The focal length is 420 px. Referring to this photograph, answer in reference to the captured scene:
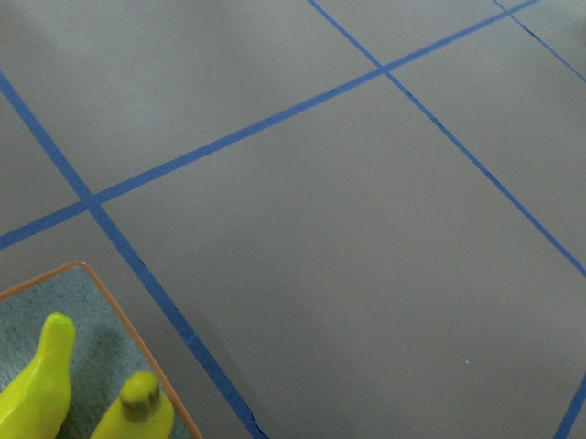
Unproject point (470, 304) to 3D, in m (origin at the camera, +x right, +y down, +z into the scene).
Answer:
(0.172, 0.081, 0.414)

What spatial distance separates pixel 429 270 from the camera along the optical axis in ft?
1.373

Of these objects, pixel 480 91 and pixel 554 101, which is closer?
pixel 480 91

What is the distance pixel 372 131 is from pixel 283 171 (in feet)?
0.443

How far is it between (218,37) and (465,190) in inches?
13.20

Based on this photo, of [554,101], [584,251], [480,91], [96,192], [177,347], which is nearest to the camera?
[177,347]

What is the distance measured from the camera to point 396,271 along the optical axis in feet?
1.328

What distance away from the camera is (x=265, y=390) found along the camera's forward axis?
0.313 meters

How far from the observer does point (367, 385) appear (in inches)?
13.42

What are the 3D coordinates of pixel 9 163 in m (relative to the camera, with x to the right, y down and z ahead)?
(-0.224, -0.046, 0.334)

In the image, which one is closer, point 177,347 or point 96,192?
point 177,347

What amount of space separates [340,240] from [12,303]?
26.2 centimetres

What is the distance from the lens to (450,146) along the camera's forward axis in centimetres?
52.4

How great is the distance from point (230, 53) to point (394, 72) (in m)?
0.221

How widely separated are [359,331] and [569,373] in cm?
22.5

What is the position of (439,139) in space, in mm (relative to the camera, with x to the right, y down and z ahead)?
(181, -101, 525)

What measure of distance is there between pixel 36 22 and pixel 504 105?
591mm

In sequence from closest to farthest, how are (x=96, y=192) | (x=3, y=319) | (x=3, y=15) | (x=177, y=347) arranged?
(x=3, y=319) < (x=177, y=347) < (x=96, y=192) < (x=3, y=15)

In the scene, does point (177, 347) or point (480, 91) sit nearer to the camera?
point (177, 347)

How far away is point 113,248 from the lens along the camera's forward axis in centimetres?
32.8

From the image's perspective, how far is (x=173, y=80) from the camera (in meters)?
0.432

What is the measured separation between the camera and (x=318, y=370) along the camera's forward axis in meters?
0.333

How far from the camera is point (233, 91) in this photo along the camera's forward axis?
451 mm
